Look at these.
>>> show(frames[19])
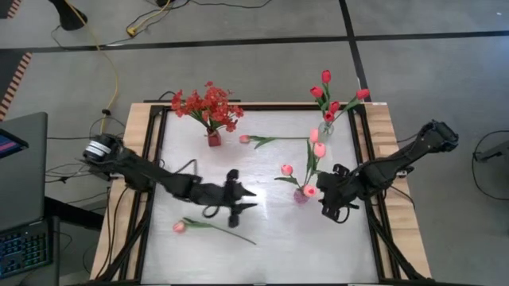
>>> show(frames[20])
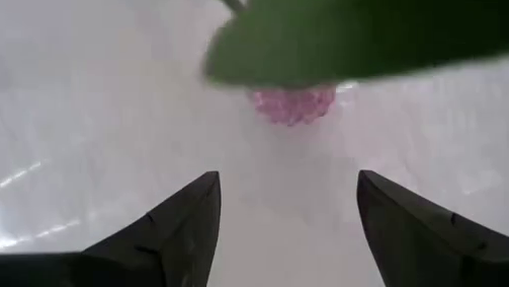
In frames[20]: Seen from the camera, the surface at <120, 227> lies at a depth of 263mm.
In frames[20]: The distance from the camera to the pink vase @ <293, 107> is 246mm.
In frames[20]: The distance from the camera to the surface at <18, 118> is 271mm.
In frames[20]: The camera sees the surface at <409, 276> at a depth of 76mm.
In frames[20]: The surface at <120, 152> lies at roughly 262mm from the camera.
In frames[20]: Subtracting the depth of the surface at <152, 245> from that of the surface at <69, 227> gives 207mm.
